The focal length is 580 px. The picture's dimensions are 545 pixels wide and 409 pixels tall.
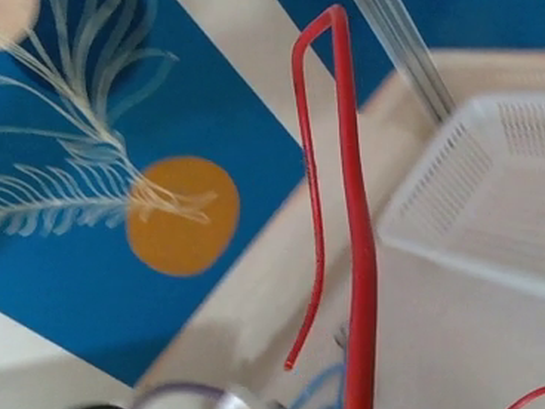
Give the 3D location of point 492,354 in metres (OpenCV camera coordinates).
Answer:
(0.254, 0.173, 0.638)

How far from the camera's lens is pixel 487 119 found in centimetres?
79.3

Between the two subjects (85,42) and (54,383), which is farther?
(54,383)

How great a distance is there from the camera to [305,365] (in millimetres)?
812

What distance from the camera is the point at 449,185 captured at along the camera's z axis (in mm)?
789

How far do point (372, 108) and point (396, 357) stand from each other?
1.305 feet

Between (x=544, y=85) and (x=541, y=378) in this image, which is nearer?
(x=541, y=378)

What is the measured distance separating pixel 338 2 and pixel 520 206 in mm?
385

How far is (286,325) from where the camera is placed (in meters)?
0.92

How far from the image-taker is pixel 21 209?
0.69 meters

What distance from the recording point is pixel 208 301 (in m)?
0.84

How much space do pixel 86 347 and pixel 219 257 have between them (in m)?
0.21

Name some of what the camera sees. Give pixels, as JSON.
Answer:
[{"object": "red cable", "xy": [360, 274]}]

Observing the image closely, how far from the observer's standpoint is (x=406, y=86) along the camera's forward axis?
94.5cm

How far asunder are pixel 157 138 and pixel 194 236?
0.460 feet

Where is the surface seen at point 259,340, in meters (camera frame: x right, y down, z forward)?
(-0.019, 0.211, 0.902)

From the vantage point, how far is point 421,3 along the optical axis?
2.729 feet
